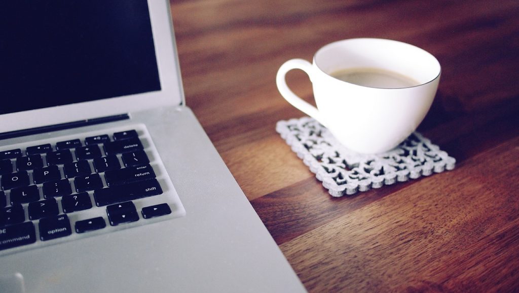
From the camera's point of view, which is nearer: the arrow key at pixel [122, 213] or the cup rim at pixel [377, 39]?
That would be the arrow key.
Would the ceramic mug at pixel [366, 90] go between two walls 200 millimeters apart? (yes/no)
yes
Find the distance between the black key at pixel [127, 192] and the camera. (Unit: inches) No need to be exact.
It's about 15 inches away.
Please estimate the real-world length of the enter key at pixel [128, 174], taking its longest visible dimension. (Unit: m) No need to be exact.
0.03 meters, roughly.
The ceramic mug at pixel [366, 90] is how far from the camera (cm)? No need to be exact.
The depth is 42 centimeters.
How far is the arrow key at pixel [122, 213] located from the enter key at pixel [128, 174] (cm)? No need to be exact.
approx 3 centimeters
